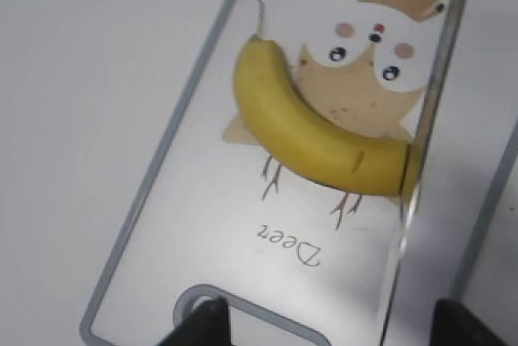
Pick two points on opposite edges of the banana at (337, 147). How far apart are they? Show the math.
Physical size ~ 12.9 cm
Edge pixels: (235, 69), (397, 194)
Size in the image = sqrt((397 - 235)**2 + (194 - 69)**2) = 205 px
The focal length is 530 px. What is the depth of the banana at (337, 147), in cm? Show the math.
Depth = focal length * physical size / size in the image = 530 * 12.9 / 205 = 33.4 cm
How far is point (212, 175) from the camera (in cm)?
35.6
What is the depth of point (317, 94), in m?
0.350
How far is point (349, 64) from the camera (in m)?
0.349
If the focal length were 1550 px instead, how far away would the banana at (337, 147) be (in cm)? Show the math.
Depth = focal length * physical size / size in the image = 1550 * 12.9 / 205 = 97.5 cm
